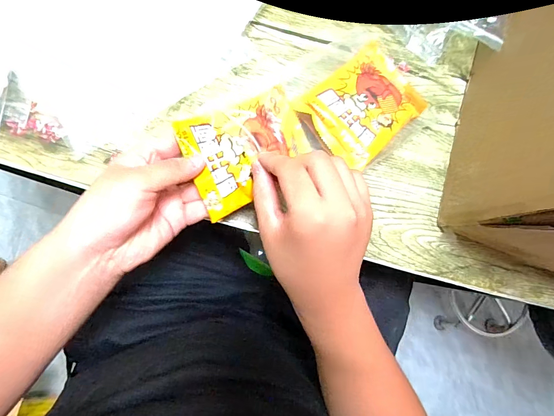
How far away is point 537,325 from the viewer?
68.3 centimetres

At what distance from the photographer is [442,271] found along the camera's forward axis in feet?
1.12

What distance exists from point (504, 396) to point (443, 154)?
120.7 centimetres

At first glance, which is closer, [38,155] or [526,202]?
[526,202]

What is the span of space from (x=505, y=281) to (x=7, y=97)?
548mm

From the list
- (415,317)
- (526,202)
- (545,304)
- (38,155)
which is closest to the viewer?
(526,202)

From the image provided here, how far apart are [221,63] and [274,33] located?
7.2 cm

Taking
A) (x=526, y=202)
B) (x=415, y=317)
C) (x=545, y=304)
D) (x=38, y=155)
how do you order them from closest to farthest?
(x=526, y=202)
(x=38, y=155)
(x=545, y=304)
(x=415, y=317)

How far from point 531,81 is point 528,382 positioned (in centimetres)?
134.9

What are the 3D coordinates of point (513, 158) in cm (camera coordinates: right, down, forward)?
(19.4, -4.1, 26.2)

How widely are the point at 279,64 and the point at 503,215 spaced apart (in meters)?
0.26

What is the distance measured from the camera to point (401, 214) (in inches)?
13.62

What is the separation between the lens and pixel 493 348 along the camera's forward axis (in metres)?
1.12

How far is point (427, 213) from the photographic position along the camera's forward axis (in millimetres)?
351

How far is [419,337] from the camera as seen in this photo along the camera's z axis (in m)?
1.09

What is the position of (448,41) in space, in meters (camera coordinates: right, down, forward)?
(0.205, -0.198, 0.380)

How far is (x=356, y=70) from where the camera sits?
0.33m

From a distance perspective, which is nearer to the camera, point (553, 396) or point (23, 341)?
point (23, 341)

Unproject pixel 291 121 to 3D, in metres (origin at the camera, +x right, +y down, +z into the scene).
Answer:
(0.013, -0.083, 0.303)

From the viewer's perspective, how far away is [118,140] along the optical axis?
1.055ft

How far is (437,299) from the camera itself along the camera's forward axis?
1.08 metres

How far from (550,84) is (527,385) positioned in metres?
1.36

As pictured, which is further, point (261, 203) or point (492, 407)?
point (492, 407)
